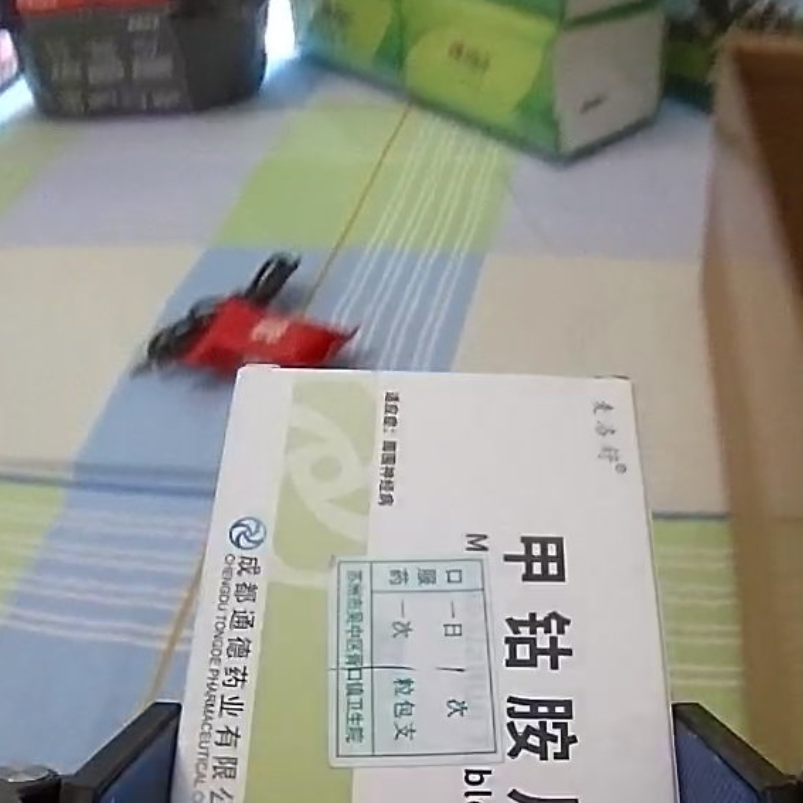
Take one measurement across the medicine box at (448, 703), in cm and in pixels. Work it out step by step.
Actual size ≈ 6.2 cm
Edge pixels: (184, 702), (667, 705)
Apparent size = sqrt((667 - 184)^2 + (705 - 702)^2) = 483 px
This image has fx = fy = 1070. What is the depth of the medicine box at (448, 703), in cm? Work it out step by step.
Depth = focal length * actual size / apparent size = 1070 * 6.2 / 483 = 13.7 cm
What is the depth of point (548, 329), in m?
0.468
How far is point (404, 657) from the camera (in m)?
0.137
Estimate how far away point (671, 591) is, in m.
0.357
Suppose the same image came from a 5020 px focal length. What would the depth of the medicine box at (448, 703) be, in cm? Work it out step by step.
Depth = focal length * actual size / apparent size = 5020 * 6.2 / 483 = 64.4 cm
